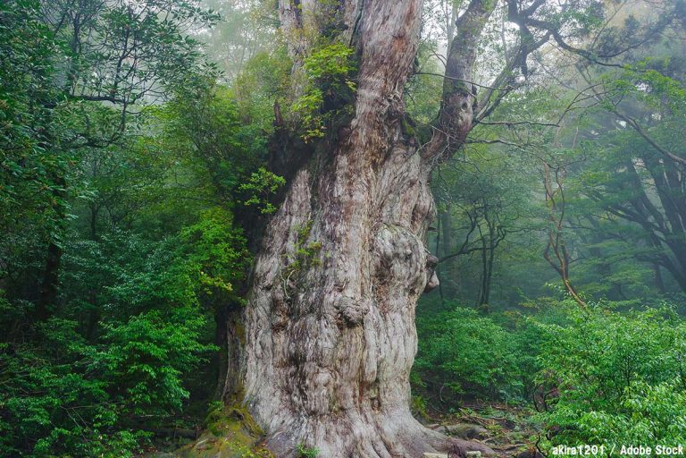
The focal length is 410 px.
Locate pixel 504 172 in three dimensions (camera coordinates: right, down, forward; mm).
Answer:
(5531, -1946, 14219)

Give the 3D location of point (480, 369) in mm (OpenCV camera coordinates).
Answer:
(3187, 3270, 9633)

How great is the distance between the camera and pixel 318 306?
6414 mm

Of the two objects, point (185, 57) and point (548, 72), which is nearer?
point (185, 57)

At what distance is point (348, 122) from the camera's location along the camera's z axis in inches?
304

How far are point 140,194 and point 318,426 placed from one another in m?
6.02

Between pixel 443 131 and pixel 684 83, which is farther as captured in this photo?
pixel 684 83

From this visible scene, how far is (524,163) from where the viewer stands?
1359 centimetres

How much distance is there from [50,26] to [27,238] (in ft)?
15.2

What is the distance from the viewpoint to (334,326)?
6.22m

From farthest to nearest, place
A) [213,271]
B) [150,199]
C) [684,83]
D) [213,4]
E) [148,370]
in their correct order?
[213,4], [684,83], [150,199], [213,271], [148,370]

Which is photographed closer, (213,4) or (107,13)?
(107,13)

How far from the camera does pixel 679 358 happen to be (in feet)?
14.6

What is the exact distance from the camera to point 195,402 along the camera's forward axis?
795cm

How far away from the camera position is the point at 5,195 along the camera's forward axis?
448 centimetres

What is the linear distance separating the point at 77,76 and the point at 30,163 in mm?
2699

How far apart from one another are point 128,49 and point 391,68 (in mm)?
5067

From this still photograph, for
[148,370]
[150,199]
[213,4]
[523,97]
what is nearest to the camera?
[148,370]

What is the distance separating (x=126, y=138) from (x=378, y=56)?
5.08 metres

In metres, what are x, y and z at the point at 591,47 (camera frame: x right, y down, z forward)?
(6.97, -5.07, 11.62)

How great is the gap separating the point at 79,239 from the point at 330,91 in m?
5.75

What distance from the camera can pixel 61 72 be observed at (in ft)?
23.5

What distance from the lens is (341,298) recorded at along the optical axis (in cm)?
637
